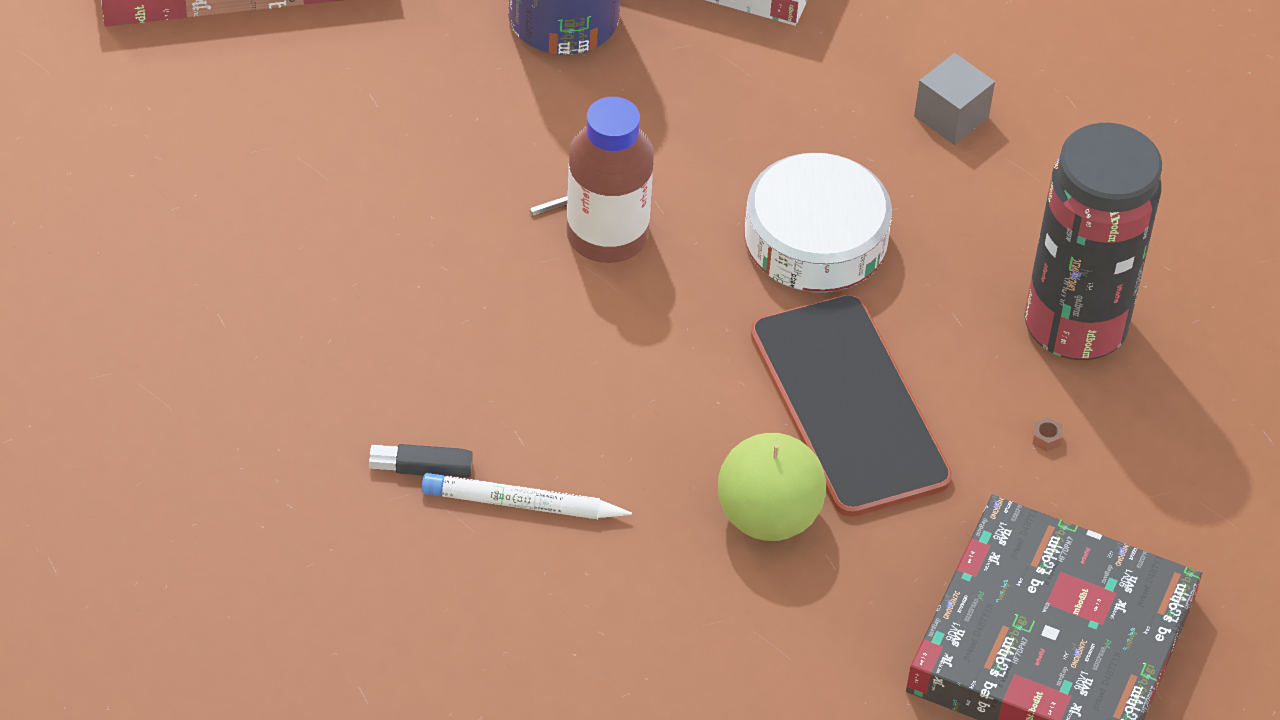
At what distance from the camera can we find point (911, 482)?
2.015 metres

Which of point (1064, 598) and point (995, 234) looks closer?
point (1064, 598)

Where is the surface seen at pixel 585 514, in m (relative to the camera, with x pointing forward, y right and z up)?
(1.994, -0.030, -0.086)

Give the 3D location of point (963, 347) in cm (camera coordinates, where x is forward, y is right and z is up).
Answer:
(208.7, 18.8, 0.7)

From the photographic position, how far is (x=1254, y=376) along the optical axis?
2.082m

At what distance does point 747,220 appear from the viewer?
2108mm

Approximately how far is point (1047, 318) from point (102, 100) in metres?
0.586

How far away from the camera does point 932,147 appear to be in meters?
2.181

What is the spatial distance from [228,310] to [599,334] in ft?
0.706

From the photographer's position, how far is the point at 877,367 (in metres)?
2.064

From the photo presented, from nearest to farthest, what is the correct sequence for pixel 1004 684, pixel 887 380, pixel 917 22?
pixel 1004 684
pixel 887 380
pixel 917 22

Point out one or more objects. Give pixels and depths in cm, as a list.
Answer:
- bottle [610, 183]: 205.9 cm
- phone [851, 405]: 204.7 cm

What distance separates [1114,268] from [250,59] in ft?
1.821

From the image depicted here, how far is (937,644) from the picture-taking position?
1.926 metres

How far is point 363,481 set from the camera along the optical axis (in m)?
2.010

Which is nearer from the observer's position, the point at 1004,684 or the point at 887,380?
the point at 1004,684

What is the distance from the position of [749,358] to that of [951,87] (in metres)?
0.225

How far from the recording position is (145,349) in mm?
2062
